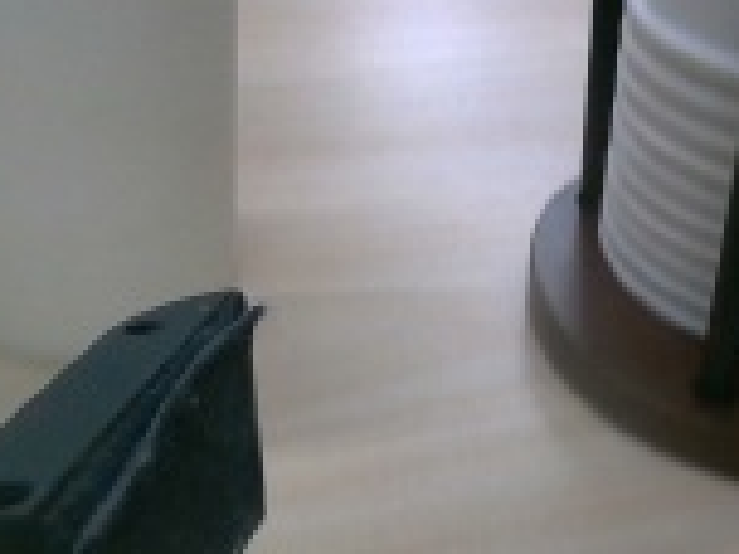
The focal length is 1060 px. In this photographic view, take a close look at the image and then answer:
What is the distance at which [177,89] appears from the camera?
0.181m

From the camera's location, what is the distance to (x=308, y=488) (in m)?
0.179

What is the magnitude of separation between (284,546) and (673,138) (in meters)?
0.093

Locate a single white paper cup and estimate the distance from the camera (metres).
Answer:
[7, 31], 0.162 metres

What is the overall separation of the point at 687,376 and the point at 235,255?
0.103 meters

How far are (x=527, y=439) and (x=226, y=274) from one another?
0.235 feet

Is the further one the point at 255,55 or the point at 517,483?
the point at 255,55

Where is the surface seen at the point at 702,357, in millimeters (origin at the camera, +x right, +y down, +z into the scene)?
(57, 14, 174)

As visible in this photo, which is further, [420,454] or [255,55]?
[255,55]

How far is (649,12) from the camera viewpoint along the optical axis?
175mm

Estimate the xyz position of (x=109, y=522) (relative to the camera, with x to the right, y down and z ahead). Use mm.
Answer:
(-16, 15, 70)

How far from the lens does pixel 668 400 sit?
0.580 ft

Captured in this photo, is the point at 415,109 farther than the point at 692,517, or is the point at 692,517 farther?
the point at 415,109

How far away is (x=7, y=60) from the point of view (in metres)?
0.165

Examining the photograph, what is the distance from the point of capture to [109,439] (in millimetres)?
74

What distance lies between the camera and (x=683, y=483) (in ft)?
0.575

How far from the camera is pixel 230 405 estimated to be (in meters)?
0.091

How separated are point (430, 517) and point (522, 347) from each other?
0.155 feet
